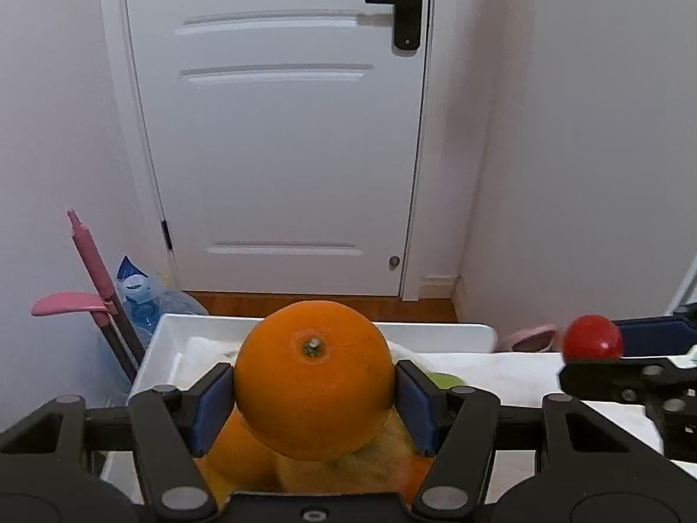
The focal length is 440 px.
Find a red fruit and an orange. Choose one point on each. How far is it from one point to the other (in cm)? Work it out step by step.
Red fruit: at (592, 335), depth ≈ 16.5 cm
Orange: at (313, 380), depth ≈ 13.2 cm
Gap in the image plane ≈ 12.2 cm
Depth gap = 16.5 − 13.2 = 3.3 cm
Total distance = √(gap in the image plane² + depth gap²) = √(12.2² + 3.3²) = 12.6 cm
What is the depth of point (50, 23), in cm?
72.4
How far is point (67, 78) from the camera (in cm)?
83.5
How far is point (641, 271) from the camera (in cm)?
48.9
